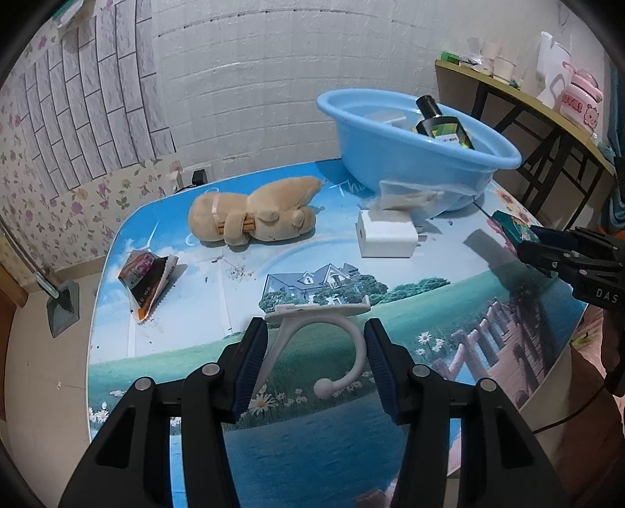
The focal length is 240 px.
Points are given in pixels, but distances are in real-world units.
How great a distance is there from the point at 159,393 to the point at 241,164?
2.560ft

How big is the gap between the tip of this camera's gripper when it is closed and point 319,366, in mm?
33

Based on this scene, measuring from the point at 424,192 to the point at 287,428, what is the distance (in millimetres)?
188

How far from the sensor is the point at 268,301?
171 mm

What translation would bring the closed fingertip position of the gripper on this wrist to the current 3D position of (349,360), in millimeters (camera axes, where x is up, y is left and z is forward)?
(-28, -23, 11)

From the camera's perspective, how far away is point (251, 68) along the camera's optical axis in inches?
19.36

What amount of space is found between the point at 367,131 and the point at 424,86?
2.497ft

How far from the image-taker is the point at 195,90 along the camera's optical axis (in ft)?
1.61

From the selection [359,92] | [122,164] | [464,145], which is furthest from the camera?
[122,164]

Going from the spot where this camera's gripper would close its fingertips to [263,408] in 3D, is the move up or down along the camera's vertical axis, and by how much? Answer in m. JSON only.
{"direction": "down", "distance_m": 0.053}

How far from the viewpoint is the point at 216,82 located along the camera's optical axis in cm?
49.3

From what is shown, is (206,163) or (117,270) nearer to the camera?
(117,270)

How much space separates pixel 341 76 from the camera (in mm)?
566

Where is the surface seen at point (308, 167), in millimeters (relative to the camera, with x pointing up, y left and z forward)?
(125, 8, 303)

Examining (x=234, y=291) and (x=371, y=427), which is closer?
(x=371, y=427)

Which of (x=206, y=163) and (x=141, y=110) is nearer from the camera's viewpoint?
(x=141, y=110)

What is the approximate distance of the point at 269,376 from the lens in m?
0.14

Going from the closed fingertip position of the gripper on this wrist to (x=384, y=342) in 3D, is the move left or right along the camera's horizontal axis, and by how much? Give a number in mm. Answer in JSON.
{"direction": "right", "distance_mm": 30}

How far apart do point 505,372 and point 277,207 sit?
22.1cm

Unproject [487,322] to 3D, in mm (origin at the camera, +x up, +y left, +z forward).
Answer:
(-50, -142, 153)

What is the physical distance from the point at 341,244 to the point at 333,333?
8.4cm

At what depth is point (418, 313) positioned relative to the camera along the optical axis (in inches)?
6.41

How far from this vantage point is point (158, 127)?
0.53 meters

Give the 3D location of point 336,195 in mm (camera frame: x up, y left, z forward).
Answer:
(72, -25, 257)

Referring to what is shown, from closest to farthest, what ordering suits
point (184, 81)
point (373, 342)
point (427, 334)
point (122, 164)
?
point (373, 342), point (427, 334), point (184, 81), point (122, 164)

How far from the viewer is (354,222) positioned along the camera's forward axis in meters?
0.23

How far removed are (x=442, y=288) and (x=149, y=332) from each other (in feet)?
0.78
